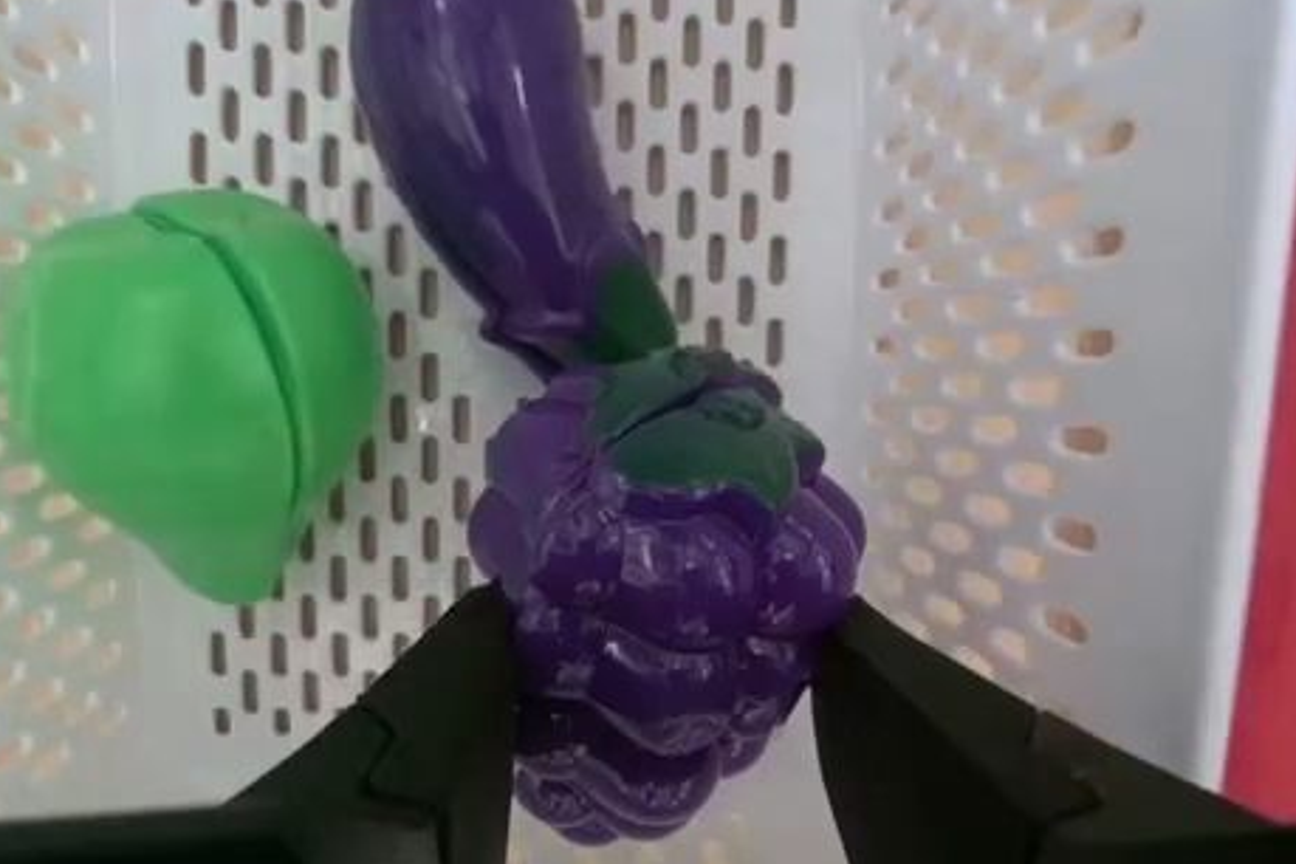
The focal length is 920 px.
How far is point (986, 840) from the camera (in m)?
0.07
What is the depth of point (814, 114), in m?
0.14
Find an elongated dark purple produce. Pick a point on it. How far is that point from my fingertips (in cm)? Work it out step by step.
Where the fingertips would meet: pixel (688, 645), depth ≈ 11.0 cm
Elongated dark purple produce: pixel (467, 40), depth ≈ 10.8 cm
Ahead = object depth - fingertip depth = 10.8 - 11.0 = -0.2 cm
Right of the fingertips ≈ -2.6 cm
Down from the fingertips ≈ -7.2 cm
Straight-line distance = √(ahead² + right² + down²) = √((-0.2)² + (-2.6)² + (-7.2)²) = 7.7 cm
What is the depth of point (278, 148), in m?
0.14
